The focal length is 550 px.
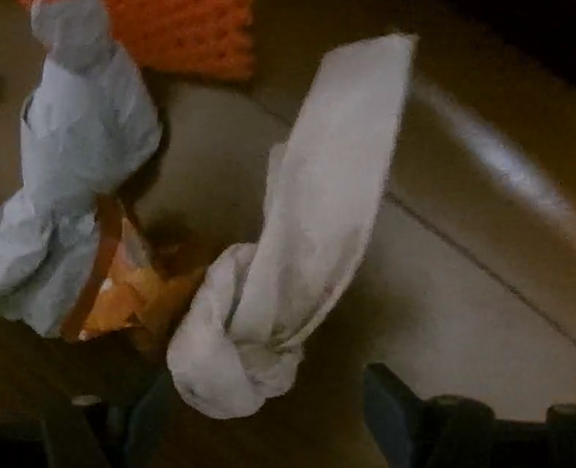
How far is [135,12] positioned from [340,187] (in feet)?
0.300

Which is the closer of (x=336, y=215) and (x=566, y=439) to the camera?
(x=566, y=439)

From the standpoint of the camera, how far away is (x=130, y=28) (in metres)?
0.175

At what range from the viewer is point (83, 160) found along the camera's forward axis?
0.595ft

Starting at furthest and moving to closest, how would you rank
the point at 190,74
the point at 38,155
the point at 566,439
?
the point at 190,74, the point at 38,155, the point at 566,439

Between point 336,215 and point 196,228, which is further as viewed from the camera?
point 196,228

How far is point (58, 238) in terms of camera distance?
190 millimetres

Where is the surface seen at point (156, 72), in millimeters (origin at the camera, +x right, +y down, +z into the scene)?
(-52, -65, 207)

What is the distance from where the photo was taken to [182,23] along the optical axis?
175 mm

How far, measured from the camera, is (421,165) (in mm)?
201

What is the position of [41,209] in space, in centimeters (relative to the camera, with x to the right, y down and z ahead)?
(-9.0, -0.9, 18.5)

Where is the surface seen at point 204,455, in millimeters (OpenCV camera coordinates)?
(-34, 92, 210)

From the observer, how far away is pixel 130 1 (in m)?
0.164

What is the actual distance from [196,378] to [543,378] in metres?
0.138

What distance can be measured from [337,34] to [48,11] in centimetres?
10.8

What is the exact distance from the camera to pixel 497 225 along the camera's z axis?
20.0 centimetres

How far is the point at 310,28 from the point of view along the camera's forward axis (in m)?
0.203

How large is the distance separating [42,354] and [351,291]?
134 millimetres

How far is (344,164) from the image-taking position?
0.181 metres

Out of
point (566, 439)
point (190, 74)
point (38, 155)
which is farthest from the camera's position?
point (190, 74)

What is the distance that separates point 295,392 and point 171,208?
87mm

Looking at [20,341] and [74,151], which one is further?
[20,341]

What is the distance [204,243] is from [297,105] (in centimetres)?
6.4
